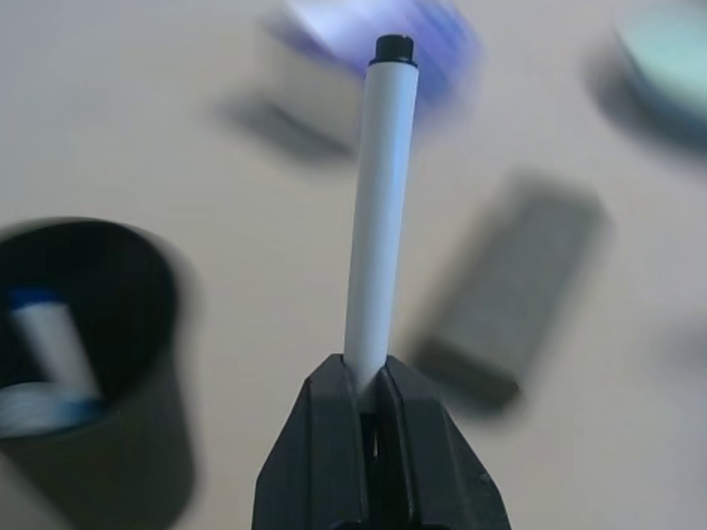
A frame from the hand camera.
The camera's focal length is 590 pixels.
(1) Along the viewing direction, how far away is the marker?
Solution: Along the camera's viewing axis, the marker is 11 cm out.
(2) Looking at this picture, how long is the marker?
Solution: The physical length of the marker comes to roughly 7 cm.
